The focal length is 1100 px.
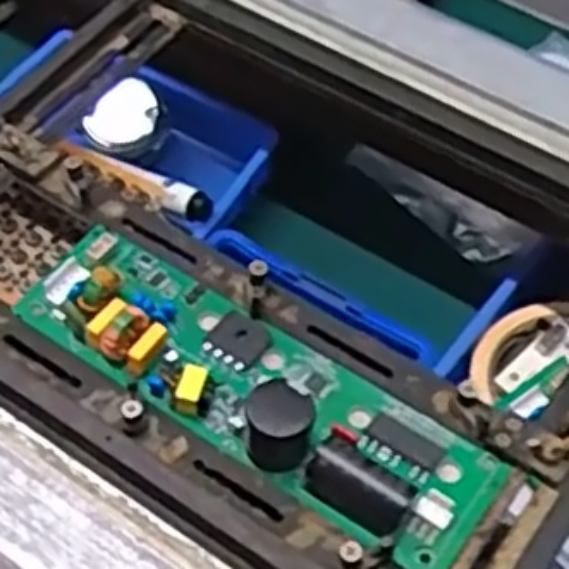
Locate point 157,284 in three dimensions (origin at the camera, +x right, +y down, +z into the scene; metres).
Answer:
(-0.052, 0.000, 0.446)

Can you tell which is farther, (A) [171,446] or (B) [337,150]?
(B) [337,150]

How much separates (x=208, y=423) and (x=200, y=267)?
7.4cm

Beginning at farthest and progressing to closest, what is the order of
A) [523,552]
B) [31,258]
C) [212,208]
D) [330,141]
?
[330,141]
[212,208]
[31,258]
[523,552]

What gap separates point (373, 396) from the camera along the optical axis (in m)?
0.414

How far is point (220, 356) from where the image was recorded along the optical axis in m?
0.421

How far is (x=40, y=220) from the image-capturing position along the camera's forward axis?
1.641 ft

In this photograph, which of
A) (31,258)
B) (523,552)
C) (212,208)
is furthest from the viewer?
(212,208)

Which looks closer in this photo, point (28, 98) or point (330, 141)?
point (28, 98)

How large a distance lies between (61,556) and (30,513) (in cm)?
2.0

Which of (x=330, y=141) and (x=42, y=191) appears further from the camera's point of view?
(x=330, y=141)

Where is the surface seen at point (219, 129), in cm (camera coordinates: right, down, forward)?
(-3.7, -8.6, 62.0)

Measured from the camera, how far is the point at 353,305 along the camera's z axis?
490 mm

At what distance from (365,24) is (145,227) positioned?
16.1cm

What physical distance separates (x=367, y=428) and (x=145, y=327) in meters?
0.091

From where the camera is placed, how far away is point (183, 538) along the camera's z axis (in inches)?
14.50

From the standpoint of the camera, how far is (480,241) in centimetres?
57.6

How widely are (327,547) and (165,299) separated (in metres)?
0.124

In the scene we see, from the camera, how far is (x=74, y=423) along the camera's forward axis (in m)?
0.395

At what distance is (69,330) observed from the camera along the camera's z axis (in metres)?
0.425

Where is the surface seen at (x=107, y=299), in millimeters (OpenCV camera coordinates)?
(-69, 6, 425)

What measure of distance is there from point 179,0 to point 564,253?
22.5 centimetres

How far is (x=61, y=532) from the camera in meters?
0.365
